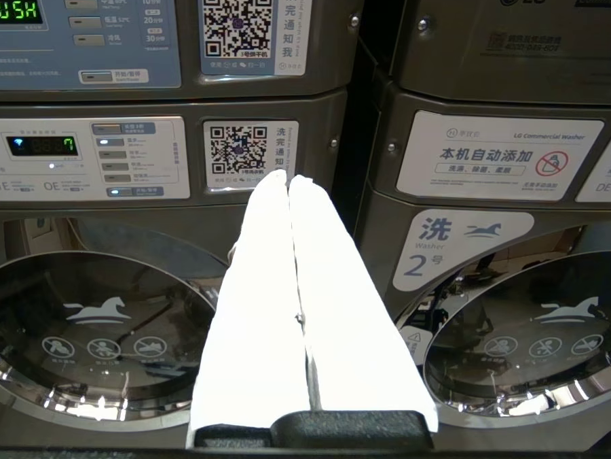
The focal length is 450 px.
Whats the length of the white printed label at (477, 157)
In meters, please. 0.192 meters
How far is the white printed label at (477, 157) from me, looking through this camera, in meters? 0.490 meters
